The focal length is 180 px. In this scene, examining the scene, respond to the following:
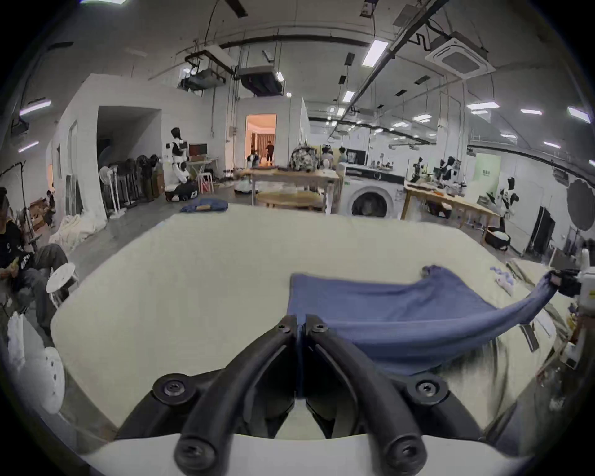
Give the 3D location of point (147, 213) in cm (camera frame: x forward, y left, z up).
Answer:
(252.1, 282.5, 46.8)

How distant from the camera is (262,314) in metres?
0.371

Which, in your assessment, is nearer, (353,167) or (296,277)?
(296,277)

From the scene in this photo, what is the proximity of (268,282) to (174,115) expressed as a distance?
5618 millimetres

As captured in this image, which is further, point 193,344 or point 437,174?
point 437,174

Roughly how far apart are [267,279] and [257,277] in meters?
0.029

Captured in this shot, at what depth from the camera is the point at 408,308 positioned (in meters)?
0.397

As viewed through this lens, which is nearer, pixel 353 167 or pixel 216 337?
pixel 216 337

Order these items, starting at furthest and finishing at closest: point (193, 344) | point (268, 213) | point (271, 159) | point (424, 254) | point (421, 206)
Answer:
point (271, 159)
point (421, 206)
point (268, 213)
point (424, 254)
point (193, 344)

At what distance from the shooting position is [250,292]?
427 mm

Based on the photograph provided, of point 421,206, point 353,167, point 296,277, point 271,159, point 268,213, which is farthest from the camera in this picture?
point 271,159

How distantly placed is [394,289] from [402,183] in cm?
131.6

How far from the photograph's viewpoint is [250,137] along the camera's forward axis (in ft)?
18.987

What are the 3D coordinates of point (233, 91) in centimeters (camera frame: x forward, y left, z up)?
(446.2, 223.2, 511.5)

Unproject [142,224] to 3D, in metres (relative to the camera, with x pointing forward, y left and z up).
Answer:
(2.133, 2.518, 0.232)

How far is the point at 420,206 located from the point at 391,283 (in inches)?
210.52

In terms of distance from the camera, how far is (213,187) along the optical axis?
4.213 meters

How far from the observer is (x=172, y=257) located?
0.500 metres

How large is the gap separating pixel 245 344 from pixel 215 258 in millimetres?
320

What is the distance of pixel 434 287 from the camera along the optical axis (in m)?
0.441

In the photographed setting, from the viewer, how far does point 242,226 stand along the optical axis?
0.777m

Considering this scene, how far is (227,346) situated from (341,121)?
8.746 m

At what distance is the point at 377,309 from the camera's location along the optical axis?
404mm
